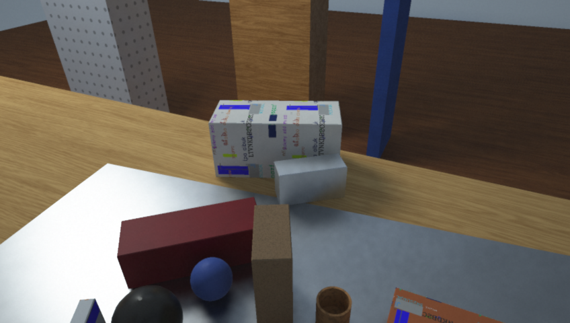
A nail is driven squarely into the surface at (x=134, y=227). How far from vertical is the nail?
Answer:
0 deg
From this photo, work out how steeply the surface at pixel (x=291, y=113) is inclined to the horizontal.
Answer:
0 deg
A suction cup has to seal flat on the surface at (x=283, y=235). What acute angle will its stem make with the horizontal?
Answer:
90 deg
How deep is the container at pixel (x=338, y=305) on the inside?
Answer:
0.025 metres
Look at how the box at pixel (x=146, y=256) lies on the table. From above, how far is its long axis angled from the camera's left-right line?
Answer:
15 deg
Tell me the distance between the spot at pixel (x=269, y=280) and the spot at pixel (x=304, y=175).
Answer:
0.192 metres
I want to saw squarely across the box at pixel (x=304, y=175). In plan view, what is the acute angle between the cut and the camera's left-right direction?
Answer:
79 deg
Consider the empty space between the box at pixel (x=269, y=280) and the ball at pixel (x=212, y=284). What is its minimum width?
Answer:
0.025 metres
